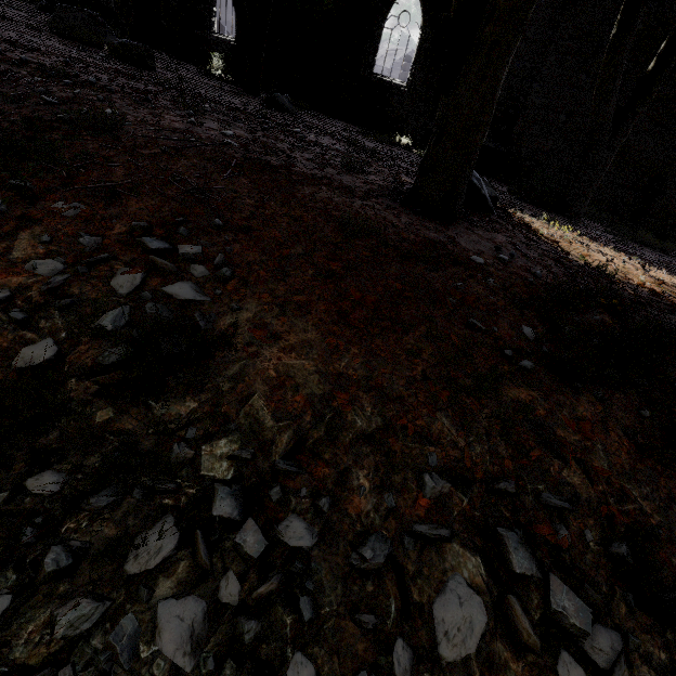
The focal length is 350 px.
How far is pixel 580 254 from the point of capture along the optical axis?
4337 millimetres

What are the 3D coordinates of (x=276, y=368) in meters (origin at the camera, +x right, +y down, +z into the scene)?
(-0.30, 0.15, 1.72)

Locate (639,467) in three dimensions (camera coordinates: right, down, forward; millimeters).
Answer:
(1536, 660, 1766)

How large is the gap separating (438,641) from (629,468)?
1.34 m

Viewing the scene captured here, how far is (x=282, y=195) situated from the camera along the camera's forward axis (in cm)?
287

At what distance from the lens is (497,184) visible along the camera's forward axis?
997cm

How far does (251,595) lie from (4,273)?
1.98m

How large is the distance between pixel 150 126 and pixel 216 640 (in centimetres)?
413

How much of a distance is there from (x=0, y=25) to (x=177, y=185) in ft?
22.9

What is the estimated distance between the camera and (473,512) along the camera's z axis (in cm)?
145

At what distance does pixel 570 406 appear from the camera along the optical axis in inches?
76.4

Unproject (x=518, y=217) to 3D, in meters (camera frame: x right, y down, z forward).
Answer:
(2.67, -1.78, 5.10)

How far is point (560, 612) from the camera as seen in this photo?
1.23 meters

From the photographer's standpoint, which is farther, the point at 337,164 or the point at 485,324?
the point at 337,164

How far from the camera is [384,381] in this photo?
179 cm

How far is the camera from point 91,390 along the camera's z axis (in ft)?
4.84

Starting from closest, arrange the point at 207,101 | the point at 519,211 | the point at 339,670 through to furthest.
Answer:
the point at 339,670 → the point at 207,101 → the point at 519,211

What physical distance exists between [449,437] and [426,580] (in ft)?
1.98

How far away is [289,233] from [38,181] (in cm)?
170

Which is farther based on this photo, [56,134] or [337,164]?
[337,164]

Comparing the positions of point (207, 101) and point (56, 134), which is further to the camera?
point (207, 101)

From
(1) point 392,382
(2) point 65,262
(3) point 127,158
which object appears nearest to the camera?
(1) point 392,382

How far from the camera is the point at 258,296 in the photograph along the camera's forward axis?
6.64ft
